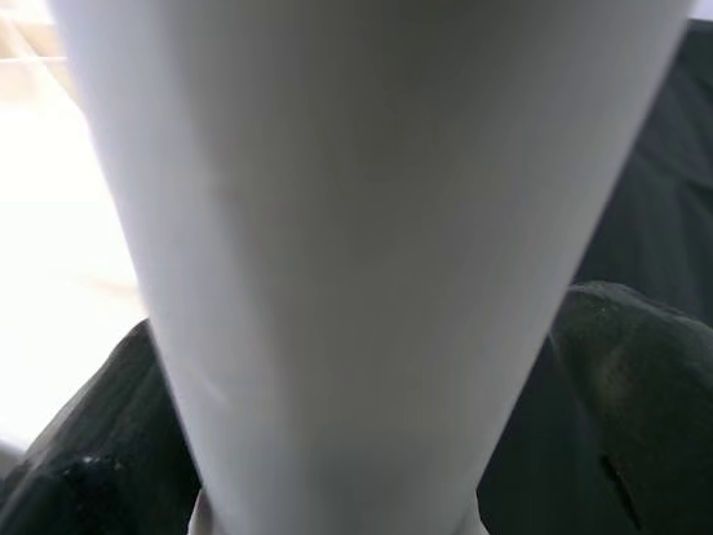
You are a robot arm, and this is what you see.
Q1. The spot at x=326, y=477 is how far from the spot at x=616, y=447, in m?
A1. 0.043

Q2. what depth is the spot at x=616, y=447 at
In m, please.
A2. 0.073

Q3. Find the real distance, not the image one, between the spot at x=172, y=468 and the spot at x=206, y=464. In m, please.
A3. 0.004

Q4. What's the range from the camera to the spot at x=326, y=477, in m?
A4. 0.058

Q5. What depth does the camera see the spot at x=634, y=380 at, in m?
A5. 0.071

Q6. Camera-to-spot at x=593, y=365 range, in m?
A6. 0.079

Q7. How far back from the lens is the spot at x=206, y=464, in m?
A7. 0.065

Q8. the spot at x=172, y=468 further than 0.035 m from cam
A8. Yes

